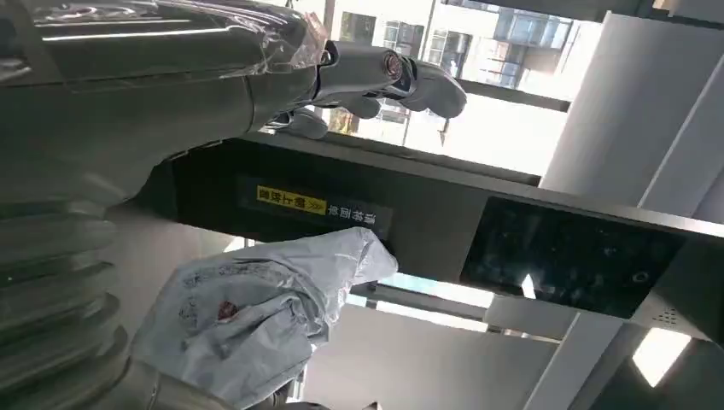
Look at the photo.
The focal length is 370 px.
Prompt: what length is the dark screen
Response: approximately 226 mm

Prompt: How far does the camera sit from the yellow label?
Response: approximately 483 mm

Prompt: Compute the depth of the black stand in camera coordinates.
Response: approximately 466 mm

